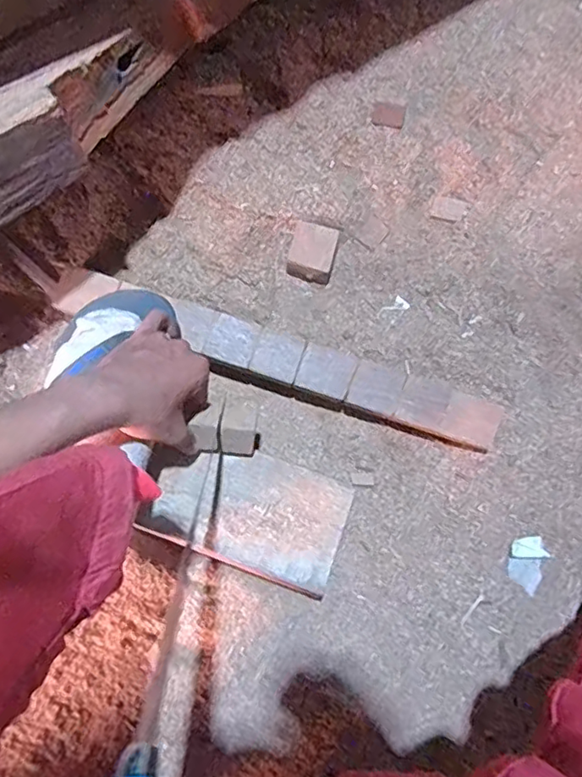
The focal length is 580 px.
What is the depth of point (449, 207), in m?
0.707
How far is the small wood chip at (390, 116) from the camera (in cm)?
74.7
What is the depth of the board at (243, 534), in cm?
59.1
